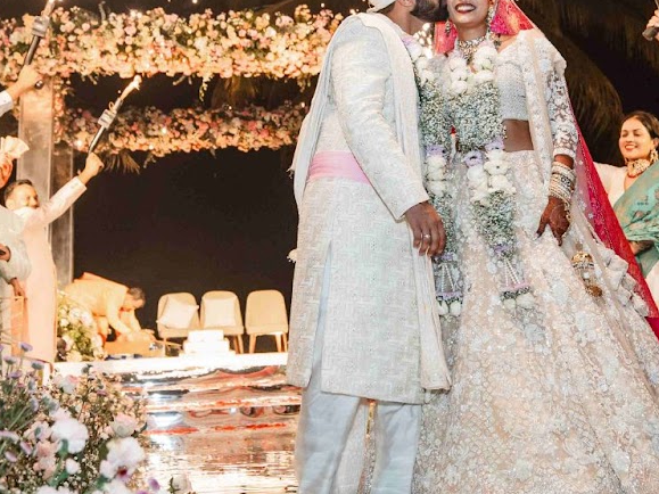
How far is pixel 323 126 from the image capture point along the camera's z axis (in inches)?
201

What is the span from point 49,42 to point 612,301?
28.1ft

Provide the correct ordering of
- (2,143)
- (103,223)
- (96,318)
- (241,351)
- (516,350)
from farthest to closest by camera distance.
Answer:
(103,223) → (241,351) → (96,318) → (2,143) → (516,350)

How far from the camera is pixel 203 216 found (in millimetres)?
22456

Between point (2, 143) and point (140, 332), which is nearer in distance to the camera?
point (2, 143)

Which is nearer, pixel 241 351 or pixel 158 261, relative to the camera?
pixel 241 351

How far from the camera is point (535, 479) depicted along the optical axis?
4517 mm

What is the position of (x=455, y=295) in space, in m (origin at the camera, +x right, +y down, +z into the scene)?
(0.48, 0.18, 5.04)

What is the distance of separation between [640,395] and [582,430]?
0.88ft

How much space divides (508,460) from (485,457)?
4.1 inches

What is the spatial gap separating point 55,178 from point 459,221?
29.3ft

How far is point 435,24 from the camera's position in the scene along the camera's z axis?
5.43m

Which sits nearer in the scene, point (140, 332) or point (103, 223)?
point (140, 332)

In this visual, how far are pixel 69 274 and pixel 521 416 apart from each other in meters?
9.48

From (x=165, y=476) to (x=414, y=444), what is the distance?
2.13 metres

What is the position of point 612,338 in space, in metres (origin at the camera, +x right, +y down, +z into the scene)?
(1.02, 0.33, 4.81)

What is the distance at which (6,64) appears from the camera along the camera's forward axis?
12.3m

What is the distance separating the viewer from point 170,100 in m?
21.3

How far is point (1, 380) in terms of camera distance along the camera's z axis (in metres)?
3.35

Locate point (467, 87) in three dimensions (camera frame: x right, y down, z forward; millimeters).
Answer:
(542, -629, 5204)

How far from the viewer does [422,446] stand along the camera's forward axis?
496 centimetres

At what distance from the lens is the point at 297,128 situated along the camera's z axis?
15161mm

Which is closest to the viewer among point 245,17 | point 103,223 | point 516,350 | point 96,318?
point 516,350
